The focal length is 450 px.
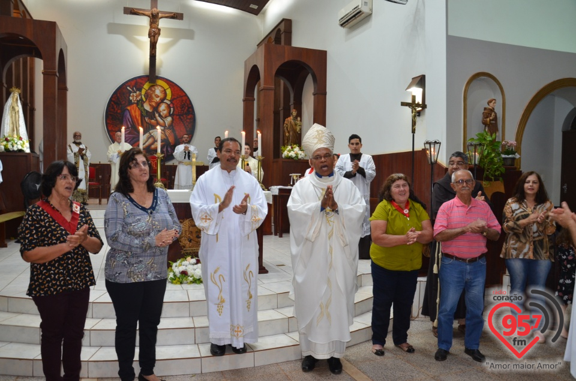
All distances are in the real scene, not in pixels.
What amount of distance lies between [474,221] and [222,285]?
2.07 m

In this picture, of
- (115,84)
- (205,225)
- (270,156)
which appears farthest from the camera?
(115,84)

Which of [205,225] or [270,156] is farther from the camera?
[270,156]

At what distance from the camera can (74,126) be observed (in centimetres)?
1242

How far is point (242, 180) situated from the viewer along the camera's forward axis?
12.5ft

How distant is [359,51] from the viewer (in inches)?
329

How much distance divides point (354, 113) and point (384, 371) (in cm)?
580

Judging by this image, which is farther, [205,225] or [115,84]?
[115,84]

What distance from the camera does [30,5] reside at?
11.8 meters

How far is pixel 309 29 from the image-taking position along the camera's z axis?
10.5 m

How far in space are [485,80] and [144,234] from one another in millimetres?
5534

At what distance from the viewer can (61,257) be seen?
2789 millimetres

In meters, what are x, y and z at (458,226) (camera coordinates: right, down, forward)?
(1.40, 0.30, 3.72)

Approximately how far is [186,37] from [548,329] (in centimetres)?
1194

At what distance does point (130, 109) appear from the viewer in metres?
12.8

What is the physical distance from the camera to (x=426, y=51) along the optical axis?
6.55 meters

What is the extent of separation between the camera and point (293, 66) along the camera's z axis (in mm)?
10867

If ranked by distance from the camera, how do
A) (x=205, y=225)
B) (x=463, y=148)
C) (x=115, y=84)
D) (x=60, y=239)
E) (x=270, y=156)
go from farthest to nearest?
(x=115, y=84) > (x=270, y=156) > (x=463, y=148) > (x=205, y=225) > (x=60, y=239)

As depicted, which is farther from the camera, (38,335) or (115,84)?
(115,84)

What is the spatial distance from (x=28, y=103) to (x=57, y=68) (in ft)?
7.06

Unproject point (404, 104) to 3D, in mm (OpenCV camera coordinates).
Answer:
(1582, -1171, 6145)

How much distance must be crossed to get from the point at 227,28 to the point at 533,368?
1245cm

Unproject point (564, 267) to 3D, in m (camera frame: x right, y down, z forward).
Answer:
(2.68, 0.75, 4.38)
